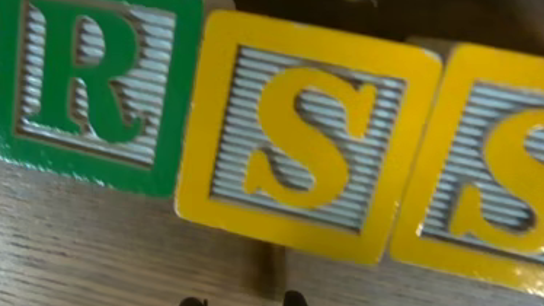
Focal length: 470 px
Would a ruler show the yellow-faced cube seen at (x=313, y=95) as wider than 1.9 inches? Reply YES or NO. NO.
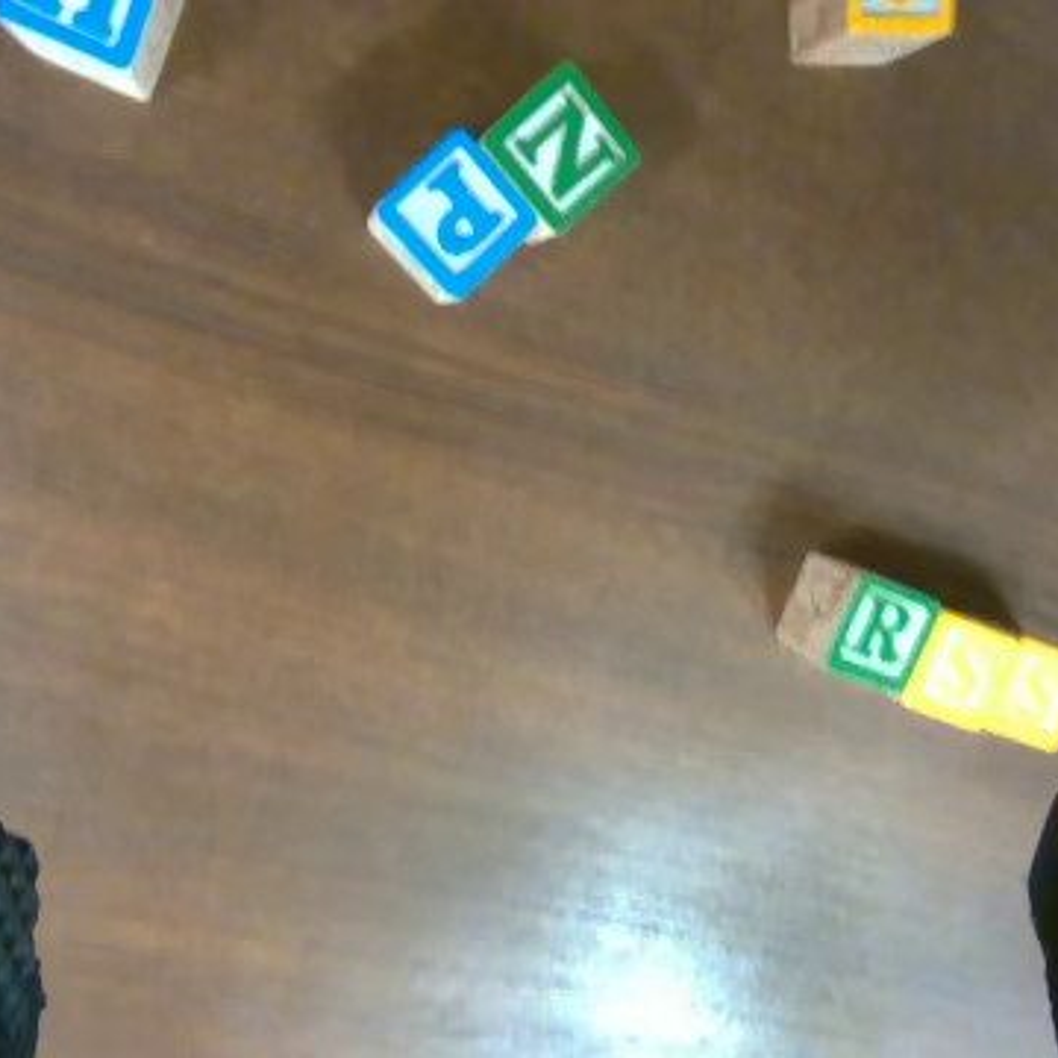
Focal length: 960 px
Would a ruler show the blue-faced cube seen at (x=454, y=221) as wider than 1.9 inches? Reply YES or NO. NO.
